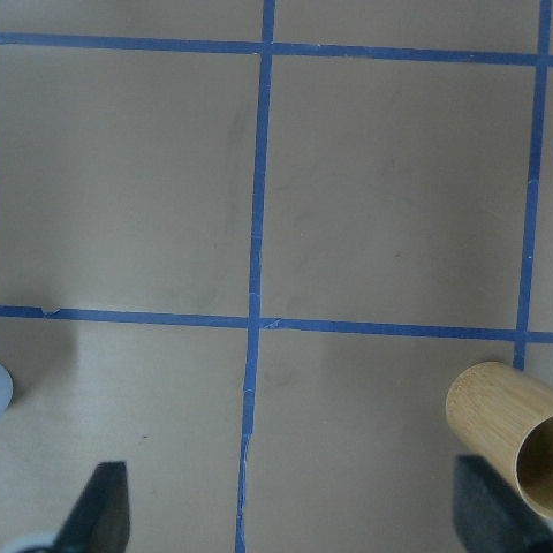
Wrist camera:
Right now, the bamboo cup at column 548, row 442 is 37.2 cm from the gripper tips.
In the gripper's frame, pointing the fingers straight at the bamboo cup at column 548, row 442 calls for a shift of 23.5 cm right and 10.4 cm down.
